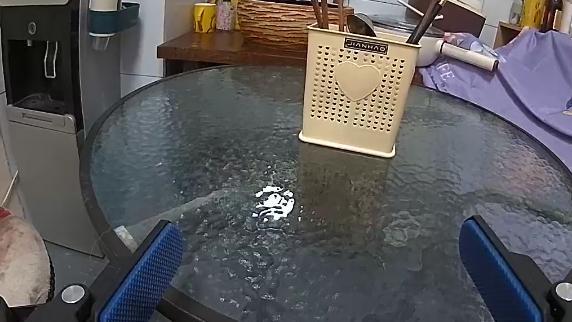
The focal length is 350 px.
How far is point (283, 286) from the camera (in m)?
0.242
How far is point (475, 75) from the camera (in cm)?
95.0
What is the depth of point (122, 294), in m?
0.071
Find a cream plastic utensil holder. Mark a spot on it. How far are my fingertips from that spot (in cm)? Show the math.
Where the fingertips would meet: at (321, 211), depth ≈ 13.1 cm
Cream plastic utensil holder: at (357, 92), depth ≈ 43.5 cm
Forward = object depth − fingertip depth = 43.5 − 13.1 = 30.4 cm
Right of the fingertips ≈ 4.5 cm
Down from the fingertips ≈ -7.1 cm
Straight-line distance = √(forward² + right² + down²) = √(30.4² + 4.5² + (-7.1)²) = 31.5 cm
